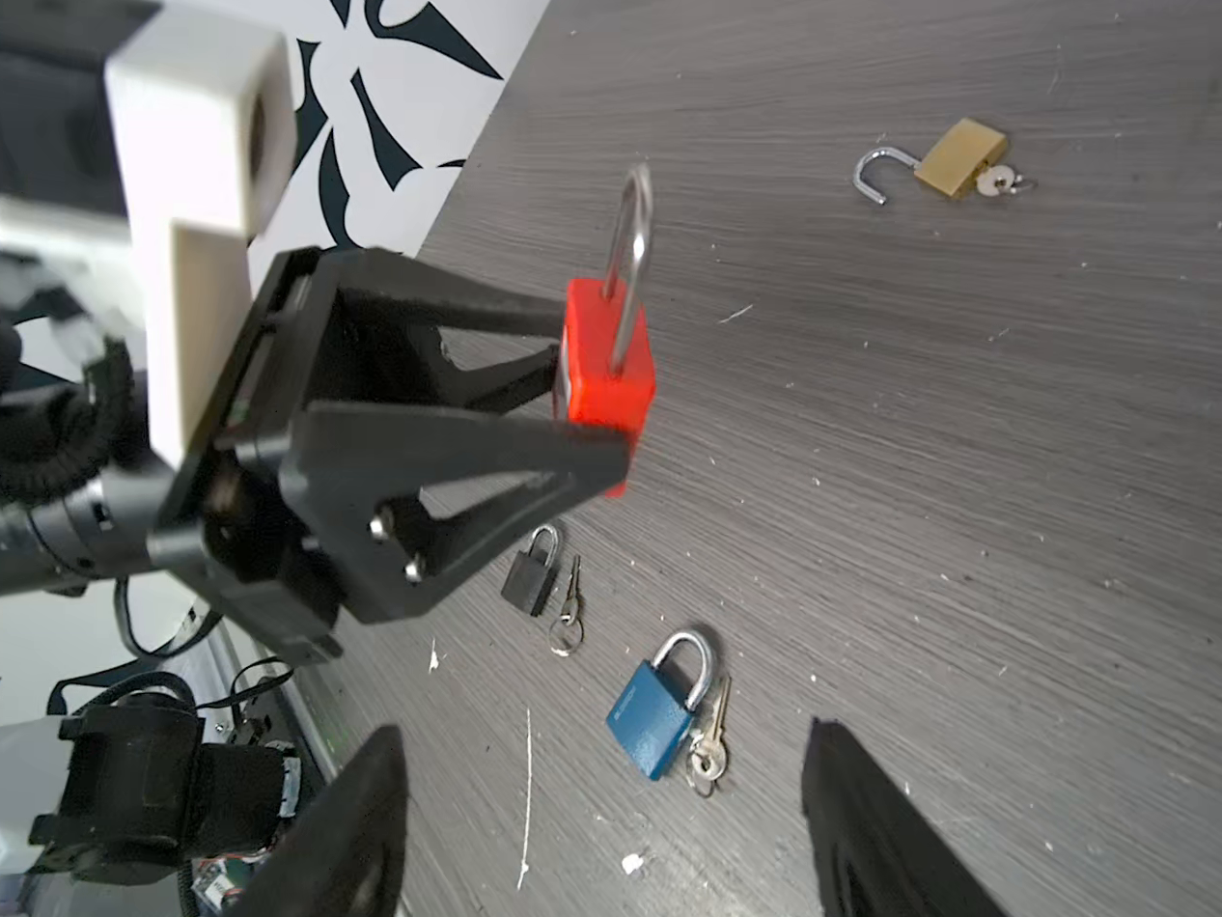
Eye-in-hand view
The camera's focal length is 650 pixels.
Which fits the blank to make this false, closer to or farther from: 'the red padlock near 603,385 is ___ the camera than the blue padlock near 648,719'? farther from
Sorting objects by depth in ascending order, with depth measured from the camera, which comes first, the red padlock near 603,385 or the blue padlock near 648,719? the red padlock
